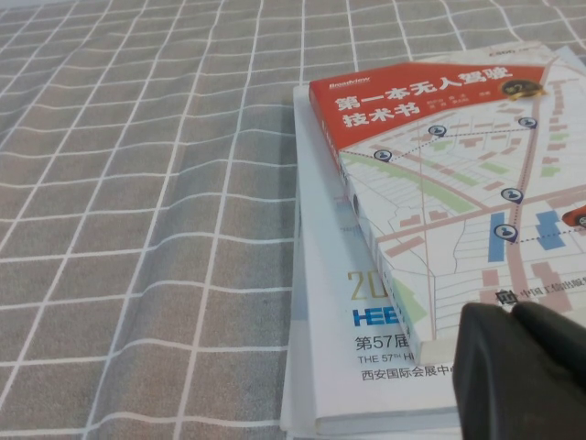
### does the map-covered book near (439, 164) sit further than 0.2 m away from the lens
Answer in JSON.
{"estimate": true}

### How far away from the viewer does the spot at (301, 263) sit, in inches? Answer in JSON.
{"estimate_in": 12.3}

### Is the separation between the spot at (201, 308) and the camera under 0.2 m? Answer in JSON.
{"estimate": false}

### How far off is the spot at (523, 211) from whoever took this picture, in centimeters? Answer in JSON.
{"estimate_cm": 29.1}

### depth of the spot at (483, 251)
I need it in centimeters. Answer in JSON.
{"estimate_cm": 27.3}

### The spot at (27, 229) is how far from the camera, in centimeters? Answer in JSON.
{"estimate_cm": 37.9}

